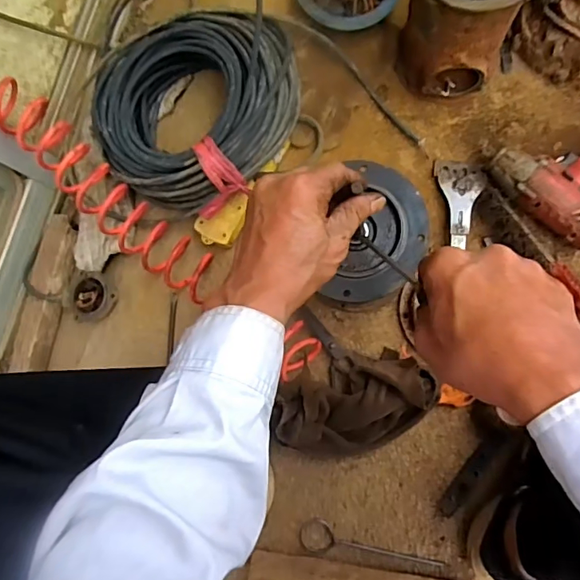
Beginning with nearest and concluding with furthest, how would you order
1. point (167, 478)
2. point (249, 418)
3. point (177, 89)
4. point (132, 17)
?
1. point (167, 478)
2. point (249, 418)
3. point (177, 89)
4. point (132, 17)

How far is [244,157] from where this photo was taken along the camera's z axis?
635 millimetres

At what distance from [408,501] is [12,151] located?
0.710 meters

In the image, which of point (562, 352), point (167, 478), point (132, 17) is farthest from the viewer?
point (132, 17)

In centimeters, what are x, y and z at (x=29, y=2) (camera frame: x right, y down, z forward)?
(-43.9, -48.4, 84.1)

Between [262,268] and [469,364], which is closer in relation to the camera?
[469,364]

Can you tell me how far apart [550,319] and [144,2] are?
83.0 cm

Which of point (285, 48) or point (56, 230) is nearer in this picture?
point (285, 48)

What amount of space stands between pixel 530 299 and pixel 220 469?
0.200 metres

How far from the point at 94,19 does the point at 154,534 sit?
2.741 ft

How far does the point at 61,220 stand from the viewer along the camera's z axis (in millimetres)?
749

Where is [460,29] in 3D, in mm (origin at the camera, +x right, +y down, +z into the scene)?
(194, -296, 567)

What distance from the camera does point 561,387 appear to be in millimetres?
225

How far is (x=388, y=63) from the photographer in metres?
0.694

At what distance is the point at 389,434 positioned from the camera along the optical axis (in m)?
0.632

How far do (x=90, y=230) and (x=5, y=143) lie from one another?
155 mm

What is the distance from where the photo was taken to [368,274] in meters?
0.497

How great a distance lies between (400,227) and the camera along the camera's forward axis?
0.501m

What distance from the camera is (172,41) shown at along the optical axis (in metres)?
0.669

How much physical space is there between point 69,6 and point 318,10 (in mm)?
436

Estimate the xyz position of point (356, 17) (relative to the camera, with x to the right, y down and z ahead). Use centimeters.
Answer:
(9.4, -38.3, 70.0)

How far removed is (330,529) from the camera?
64.7 centimetres

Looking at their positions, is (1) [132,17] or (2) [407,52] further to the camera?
(1) [132,17]
